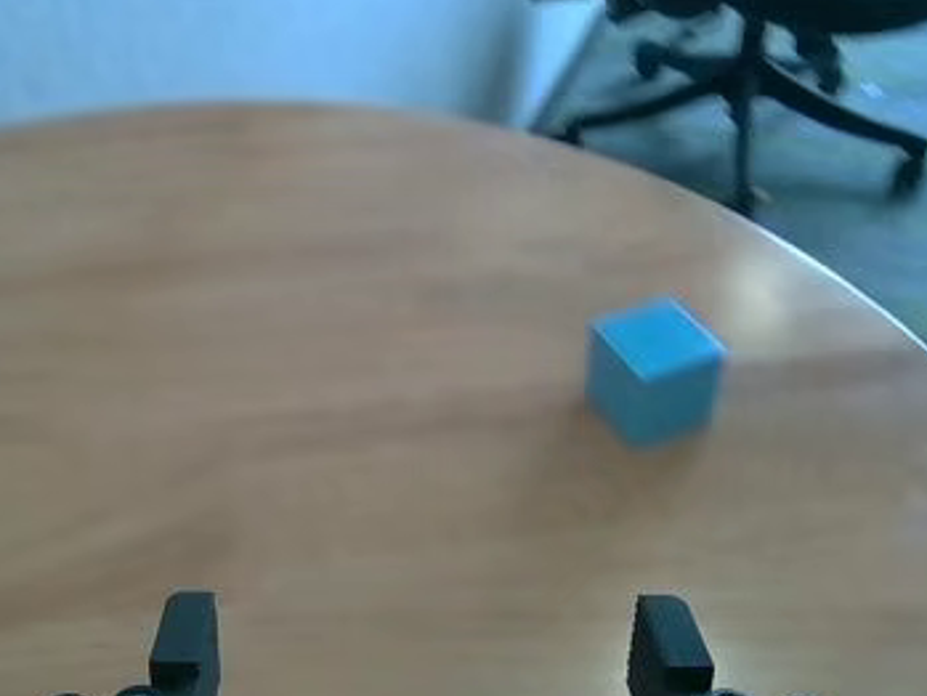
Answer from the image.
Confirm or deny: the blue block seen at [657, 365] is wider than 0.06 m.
No.
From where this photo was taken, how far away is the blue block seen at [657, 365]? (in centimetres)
31.0 cm, roughly.
